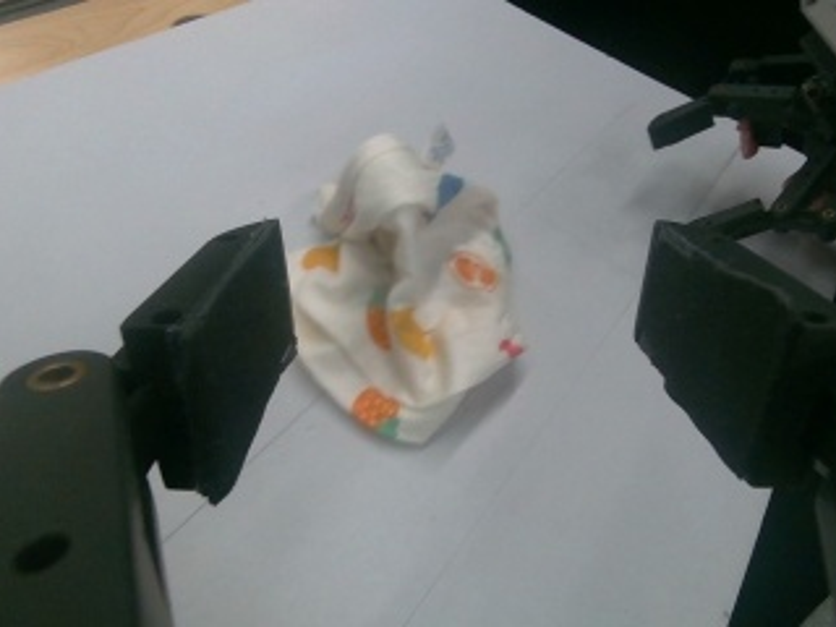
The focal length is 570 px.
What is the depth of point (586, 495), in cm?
26.3
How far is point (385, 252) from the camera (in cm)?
28.7
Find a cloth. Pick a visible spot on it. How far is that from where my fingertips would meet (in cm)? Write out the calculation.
Where the fingertips would meet: pixel (450, 289), depth ~ 10.8 cm
Cloth: pixel (401, 288), depth ~ 25.5 cm
Forward = object depth - fingertip depth = 25.5 - 10.8 = 14.7 cm
Right of the fingertips ~ -1.6 cm
Down from the fingertips ~ -0.7 cm
Distance = sqrt(forward**2 + right**2 + down**2) = sqrt(14.7**2 + (-1.6)**2 + (-0.7)**2) = 14.8 cm
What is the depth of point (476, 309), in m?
0.279
